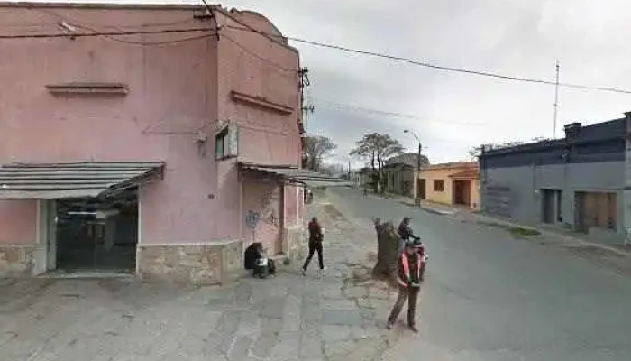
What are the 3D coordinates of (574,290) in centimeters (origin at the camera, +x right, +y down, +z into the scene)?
(668, 282, 1245)

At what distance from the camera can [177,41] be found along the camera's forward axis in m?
11.4

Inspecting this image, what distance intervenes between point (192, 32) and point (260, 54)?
2151mm

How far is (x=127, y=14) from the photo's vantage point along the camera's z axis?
1134 cm

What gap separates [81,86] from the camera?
11148mm

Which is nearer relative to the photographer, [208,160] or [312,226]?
[208,160]

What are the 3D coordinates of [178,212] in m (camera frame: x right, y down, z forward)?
(-3.20, 0.75, 11.32)

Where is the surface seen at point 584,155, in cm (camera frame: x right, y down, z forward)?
(1398, -129, 2511)

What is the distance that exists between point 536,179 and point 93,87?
26960 mm

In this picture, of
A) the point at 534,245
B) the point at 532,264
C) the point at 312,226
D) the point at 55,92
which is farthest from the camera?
the point at 534,245

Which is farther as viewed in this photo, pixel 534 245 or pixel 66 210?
pixel 534 245

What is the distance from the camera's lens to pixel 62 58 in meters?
11.2

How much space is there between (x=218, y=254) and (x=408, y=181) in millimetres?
57507

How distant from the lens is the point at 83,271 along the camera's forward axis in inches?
462

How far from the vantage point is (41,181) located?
1000cm

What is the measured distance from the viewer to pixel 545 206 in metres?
29.4

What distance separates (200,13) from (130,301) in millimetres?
6649

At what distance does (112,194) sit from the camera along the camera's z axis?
35.4ft

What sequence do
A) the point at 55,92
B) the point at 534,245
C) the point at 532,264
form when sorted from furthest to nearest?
the point at 534,245, the point at 532,264, the point at 55,92

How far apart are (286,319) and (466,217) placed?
92.2 ft

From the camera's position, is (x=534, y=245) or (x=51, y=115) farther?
(x=534, y=245)

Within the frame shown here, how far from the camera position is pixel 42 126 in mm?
11281

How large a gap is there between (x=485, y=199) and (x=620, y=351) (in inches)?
1214
